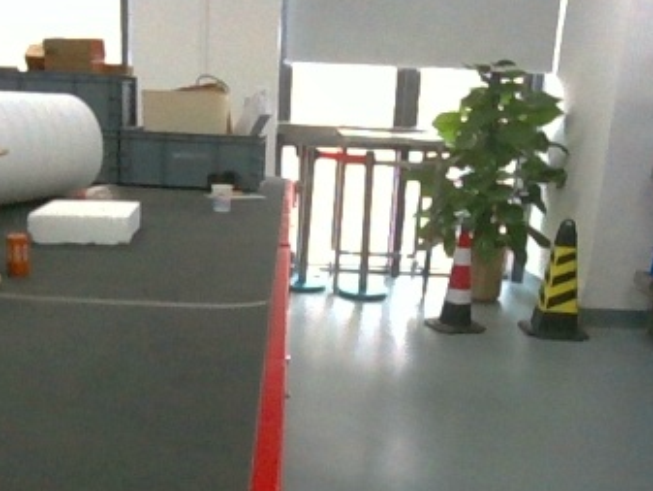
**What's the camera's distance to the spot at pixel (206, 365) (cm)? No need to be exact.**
Approximately 114 cm.

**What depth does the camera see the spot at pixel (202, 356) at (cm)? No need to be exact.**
118 cm.

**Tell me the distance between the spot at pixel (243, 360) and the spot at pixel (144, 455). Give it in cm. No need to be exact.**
Estimated: 35 cm.

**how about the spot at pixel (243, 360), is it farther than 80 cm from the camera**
Yes.

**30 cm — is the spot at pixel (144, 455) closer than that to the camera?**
No.

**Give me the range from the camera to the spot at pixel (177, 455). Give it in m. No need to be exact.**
Somewhere near 0.84 m.

